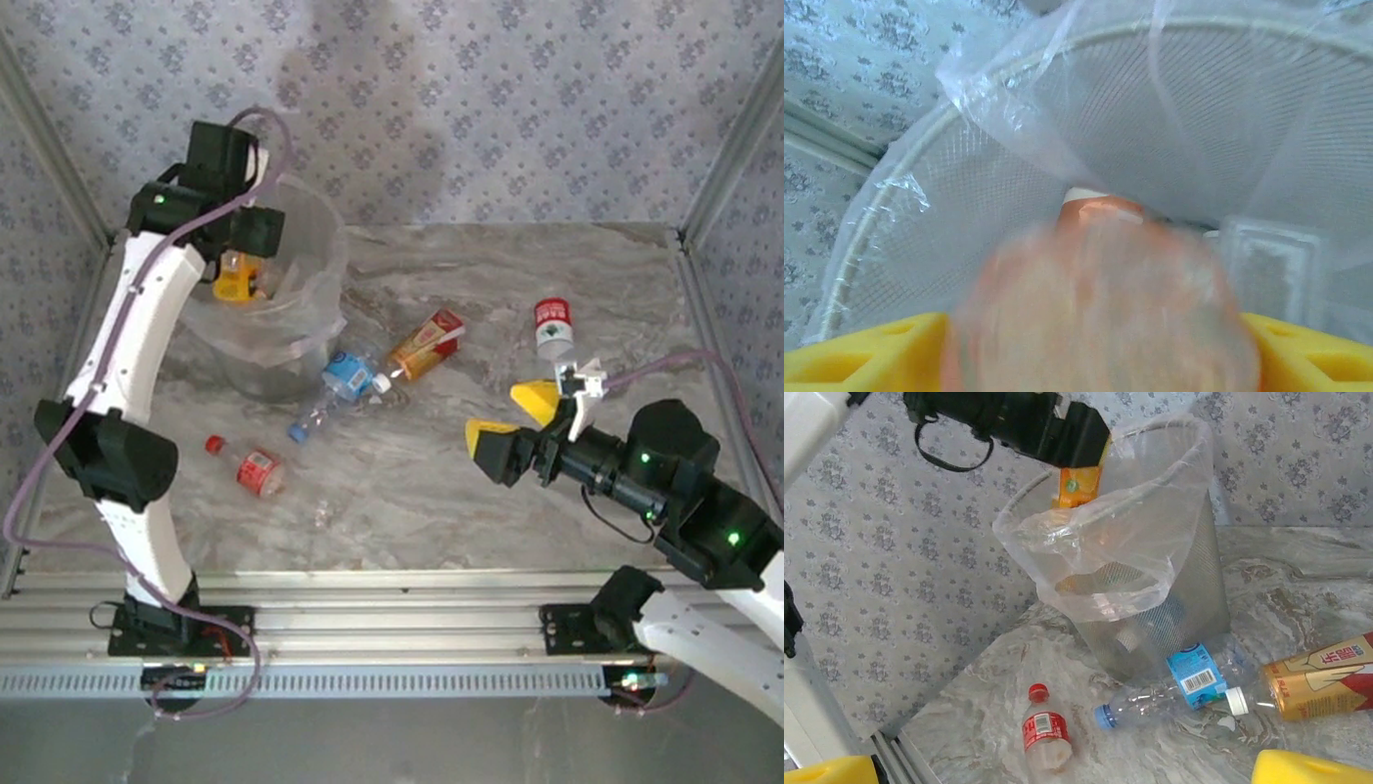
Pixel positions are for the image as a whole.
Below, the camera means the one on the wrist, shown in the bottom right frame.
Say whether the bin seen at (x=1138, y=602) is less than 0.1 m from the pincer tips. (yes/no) no
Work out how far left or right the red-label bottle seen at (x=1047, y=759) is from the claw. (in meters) I'd say 0.018 m to the left.
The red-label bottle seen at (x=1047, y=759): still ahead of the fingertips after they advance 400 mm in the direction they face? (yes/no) no
